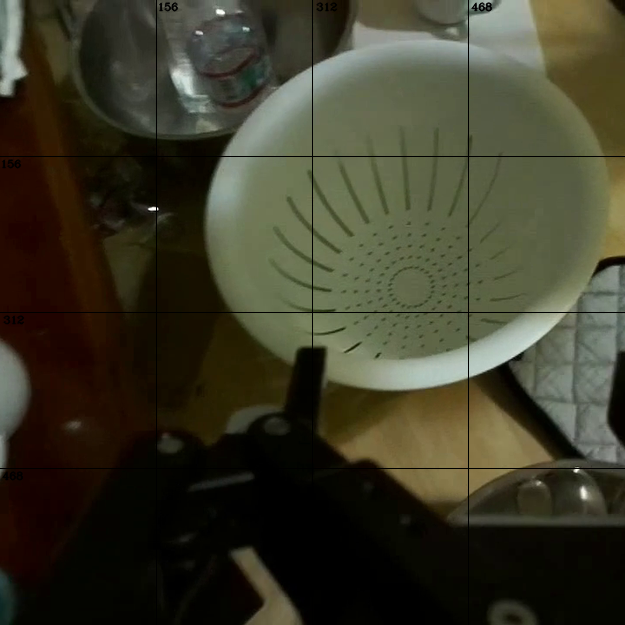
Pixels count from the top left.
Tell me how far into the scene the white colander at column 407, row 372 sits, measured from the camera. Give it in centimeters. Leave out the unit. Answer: 37.4
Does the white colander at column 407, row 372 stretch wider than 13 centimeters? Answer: yes
